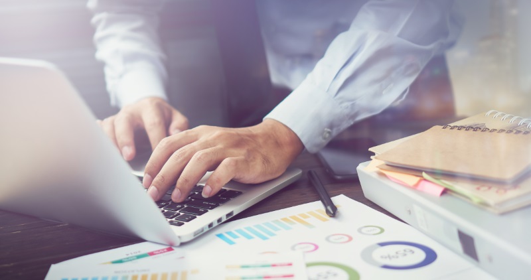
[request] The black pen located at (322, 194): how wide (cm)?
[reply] 1.1 centimeters
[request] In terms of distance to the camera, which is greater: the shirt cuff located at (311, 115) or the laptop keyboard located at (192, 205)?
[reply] The shirt cuff is the farther one.
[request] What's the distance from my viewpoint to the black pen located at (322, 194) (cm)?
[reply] 90.4 centimeters.
